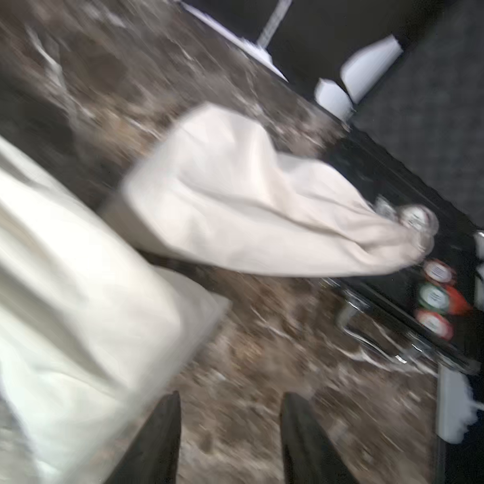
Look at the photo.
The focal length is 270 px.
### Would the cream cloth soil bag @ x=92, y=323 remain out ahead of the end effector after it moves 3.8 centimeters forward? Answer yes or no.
yes

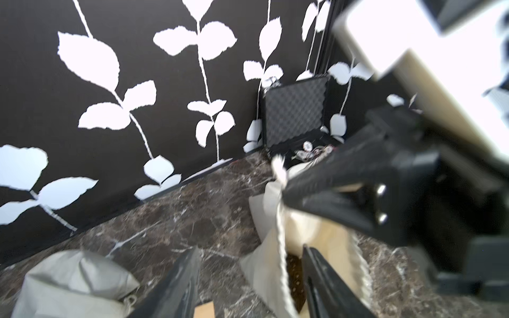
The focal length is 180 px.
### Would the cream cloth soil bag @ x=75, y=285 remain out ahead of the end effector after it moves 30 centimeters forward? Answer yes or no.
no

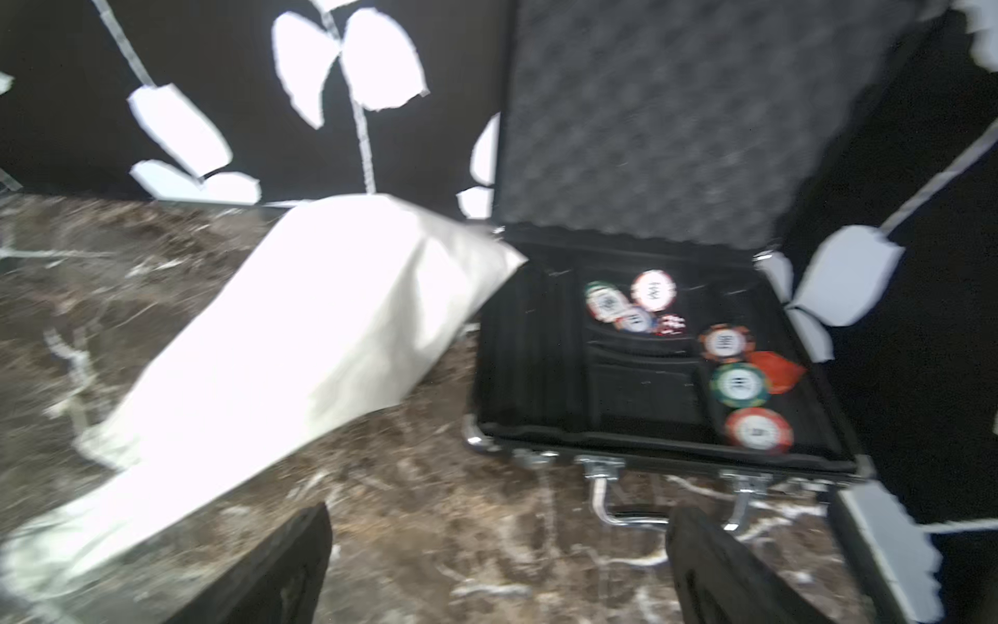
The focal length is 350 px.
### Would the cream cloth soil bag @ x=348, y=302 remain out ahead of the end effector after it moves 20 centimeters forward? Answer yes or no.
no

